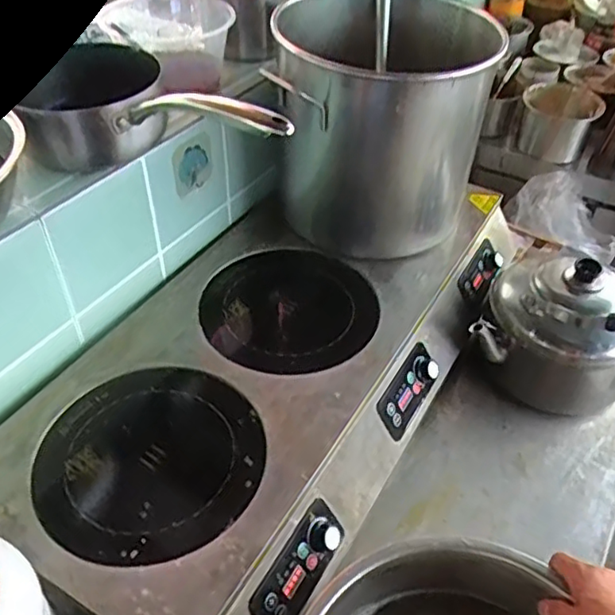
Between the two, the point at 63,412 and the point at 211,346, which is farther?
the point at 211,346

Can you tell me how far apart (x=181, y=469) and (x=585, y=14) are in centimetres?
148.2

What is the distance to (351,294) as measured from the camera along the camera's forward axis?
0.857 metres

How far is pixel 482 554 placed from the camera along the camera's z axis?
0.622 m

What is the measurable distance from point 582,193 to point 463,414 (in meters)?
0.607

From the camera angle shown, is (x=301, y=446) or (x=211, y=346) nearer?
(x=301, y=446)

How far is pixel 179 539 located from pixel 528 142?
1.252m

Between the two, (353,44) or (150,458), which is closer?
(150,458)

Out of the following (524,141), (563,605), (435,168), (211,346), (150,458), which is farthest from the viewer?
(524,141)

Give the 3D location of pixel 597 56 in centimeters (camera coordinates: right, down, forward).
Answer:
(79.1, -68.5, 166.4)

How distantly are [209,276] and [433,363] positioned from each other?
1.083ft

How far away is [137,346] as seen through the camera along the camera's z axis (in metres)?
0.772

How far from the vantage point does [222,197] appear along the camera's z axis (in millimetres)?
904

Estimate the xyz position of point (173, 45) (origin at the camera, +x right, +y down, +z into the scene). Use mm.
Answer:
(-185, -363, 868)

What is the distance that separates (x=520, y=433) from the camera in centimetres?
87.4

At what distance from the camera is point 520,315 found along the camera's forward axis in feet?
2.840

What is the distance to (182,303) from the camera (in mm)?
827

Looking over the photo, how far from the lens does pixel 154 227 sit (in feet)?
2.659

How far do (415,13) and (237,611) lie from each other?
813mm

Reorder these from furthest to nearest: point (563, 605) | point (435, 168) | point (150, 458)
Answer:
point (435, 168), point (150, 458), point (563, 605)

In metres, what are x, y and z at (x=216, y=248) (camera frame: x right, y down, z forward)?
(-0.131, -0.085, 0.899)

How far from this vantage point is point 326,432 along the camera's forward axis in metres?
0.690

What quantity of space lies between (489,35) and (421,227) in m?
0.305
